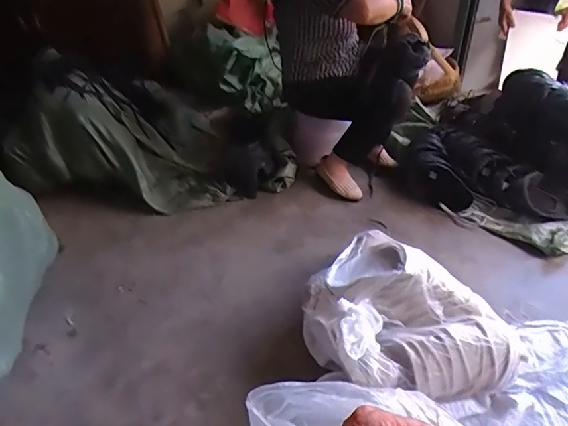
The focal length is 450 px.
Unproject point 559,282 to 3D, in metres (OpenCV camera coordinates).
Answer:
(0.803, 0.203, 1.319)

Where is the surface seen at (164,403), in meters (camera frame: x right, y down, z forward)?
(-0.267, 0.426, 1.013)

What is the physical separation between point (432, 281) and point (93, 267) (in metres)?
0.936

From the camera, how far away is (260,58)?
217.9cm

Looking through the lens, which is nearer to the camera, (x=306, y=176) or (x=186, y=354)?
(x=186, y=354)

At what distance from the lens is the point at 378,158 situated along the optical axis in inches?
68.93

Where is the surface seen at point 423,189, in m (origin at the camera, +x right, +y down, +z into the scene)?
(0.492, -0.083, 1.597)

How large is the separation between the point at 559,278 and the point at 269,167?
1009mm

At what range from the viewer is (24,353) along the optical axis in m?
1.149

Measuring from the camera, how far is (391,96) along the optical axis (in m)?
1.597

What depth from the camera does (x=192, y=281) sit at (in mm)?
1345

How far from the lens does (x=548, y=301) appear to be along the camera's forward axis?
125.1 cm

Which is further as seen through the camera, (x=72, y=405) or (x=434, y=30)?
(x=434, y=30)

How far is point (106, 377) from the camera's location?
3.568ft

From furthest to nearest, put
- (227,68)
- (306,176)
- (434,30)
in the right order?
(434,30)
(227,68)
(306,176)

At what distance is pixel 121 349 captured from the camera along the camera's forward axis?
3.740ft

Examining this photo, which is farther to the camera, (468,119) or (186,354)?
(468,119)

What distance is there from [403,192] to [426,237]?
0.230 m

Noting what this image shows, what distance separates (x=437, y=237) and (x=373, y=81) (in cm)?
59.3

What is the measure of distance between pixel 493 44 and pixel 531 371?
73.39 inches

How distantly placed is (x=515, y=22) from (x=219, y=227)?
5.465 feet

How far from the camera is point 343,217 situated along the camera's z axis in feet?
5.155

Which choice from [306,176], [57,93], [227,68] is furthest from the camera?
[227,68]
